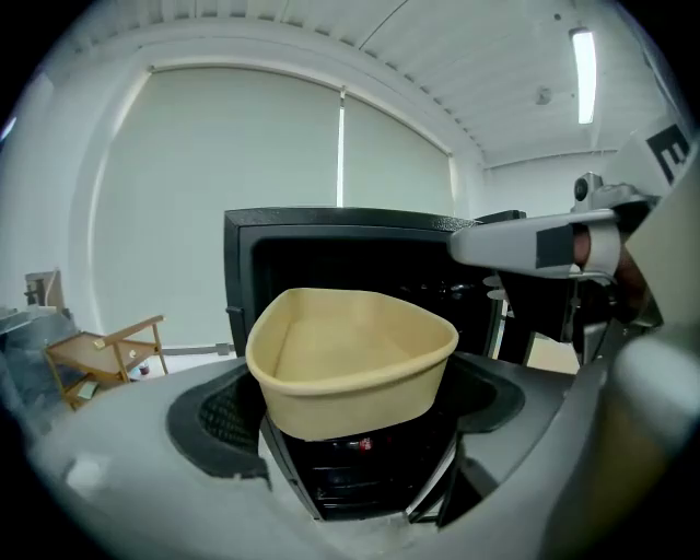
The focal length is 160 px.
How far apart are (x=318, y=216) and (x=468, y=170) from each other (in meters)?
2.835

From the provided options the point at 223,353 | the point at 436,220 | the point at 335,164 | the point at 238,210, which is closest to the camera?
the point at 238,210

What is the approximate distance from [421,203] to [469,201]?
91.7cm

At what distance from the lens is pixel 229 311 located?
160mm

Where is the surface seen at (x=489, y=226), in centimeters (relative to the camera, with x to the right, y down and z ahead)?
(7.5, -2.8, 7.3)

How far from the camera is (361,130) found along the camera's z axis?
1.164 meters

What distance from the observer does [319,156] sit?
1025mm

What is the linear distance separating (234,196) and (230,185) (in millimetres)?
76

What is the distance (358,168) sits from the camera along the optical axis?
3.919ft

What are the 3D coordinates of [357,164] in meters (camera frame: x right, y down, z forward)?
(0.043, -0.914, 1.183)

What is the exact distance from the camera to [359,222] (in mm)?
167

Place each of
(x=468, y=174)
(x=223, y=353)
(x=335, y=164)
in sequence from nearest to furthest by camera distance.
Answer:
(x=223, y=353) < (x=335, y=164) < (x=468, y=174)

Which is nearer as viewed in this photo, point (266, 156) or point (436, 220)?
point (436, 220)

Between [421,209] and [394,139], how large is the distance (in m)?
0.788

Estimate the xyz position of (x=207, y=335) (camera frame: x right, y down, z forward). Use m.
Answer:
(-0.901, 0.362, 0.804)

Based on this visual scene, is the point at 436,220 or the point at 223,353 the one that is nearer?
the point at 436,220

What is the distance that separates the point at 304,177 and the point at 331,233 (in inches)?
42.69

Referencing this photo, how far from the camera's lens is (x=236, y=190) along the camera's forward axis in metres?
0.799

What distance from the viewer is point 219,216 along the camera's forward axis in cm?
77.2

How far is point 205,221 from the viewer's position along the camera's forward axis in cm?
73.4

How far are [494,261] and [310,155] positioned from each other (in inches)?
51.28

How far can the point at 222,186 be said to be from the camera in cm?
75.2
